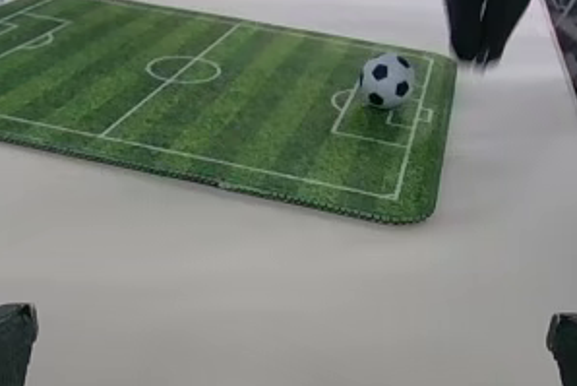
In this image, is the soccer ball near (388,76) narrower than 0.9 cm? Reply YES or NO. NO.
